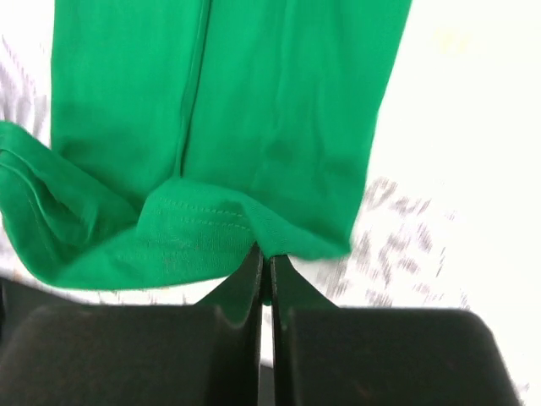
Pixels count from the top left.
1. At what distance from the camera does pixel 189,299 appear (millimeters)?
Depth: 266 mm.
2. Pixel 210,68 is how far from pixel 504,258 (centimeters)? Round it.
I get 22 cm.
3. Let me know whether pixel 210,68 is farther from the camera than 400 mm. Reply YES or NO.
NO
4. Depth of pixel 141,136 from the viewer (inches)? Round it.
Roughly 10 in.
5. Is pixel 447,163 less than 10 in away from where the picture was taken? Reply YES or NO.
YES
